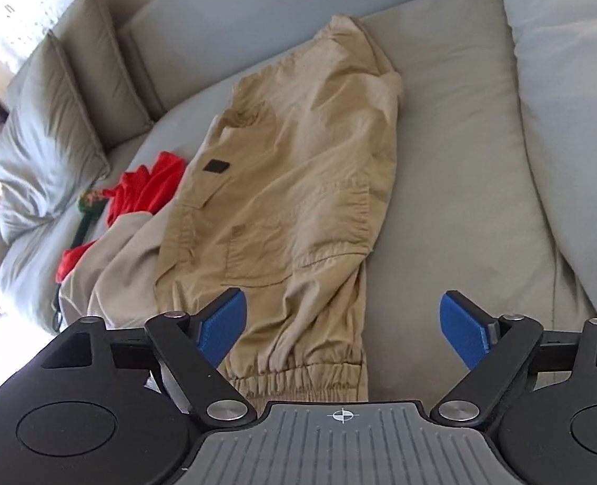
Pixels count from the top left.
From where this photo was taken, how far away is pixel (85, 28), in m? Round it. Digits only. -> 0.82
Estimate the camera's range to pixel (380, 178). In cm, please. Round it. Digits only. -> 31
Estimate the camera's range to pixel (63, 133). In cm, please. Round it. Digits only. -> 90
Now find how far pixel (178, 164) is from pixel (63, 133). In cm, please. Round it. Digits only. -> 55
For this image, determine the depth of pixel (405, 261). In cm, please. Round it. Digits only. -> 29
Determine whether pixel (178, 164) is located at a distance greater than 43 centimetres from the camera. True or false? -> true
